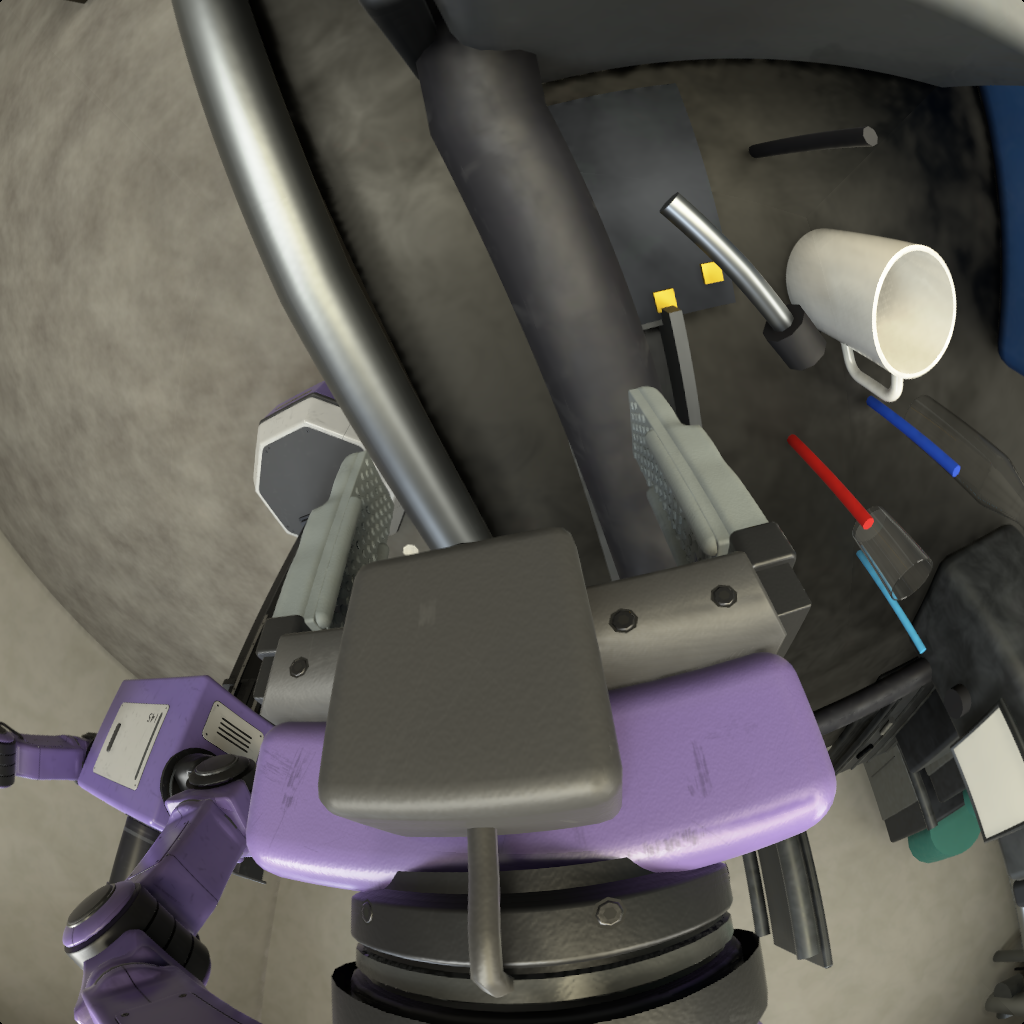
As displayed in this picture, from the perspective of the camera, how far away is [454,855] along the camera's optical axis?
0.147 feet

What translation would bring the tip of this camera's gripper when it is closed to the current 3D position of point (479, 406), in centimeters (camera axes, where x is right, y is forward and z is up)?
(-2.5, 21.3, 6.9)

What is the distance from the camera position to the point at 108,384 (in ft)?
3.72

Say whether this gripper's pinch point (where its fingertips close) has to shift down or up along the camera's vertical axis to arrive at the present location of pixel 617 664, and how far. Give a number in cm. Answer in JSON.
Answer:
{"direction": "down", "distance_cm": 4.6}

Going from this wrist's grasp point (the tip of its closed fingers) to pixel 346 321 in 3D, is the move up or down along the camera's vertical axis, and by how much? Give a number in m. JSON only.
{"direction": "up", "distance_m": 0.112}

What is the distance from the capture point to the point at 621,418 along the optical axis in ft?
0.79

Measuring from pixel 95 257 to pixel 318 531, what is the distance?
71.75 inches

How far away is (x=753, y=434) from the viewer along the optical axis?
1.245ft

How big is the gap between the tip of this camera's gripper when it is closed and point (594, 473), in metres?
0.13

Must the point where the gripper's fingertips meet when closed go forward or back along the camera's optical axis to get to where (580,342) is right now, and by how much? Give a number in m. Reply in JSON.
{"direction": "forward", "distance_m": 0.063}

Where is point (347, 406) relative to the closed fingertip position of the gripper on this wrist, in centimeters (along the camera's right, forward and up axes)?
(-12.2, 15.3, 5.8)

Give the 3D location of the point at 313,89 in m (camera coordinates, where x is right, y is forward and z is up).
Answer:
(-0.152, 0.195, 0.323)

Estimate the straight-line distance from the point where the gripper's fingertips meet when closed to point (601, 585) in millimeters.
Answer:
92

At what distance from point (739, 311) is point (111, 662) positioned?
4404mm

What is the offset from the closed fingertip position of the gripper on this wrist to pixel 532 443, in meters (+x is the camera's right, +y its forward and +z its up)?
(0.022, 0.235, 0.039)

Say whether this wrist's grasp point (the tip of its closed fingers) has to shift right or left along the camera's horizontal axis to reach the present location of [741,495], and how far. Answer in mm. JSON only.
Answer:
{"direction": "right", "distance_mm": 58}

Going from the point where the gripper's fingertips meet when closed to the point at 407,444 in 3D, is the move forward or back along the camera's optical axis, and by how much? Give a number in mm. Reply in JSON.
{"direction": "forward", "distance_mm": 174}

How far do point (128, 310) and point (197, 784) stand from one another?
1.55m

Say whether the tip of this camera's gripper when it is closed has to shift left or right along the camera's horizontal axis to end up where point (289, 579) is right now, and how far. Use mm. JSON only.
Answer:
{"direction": "left", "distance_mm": 58}

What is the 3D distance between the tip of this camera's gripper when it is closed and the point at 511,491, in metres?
0.27
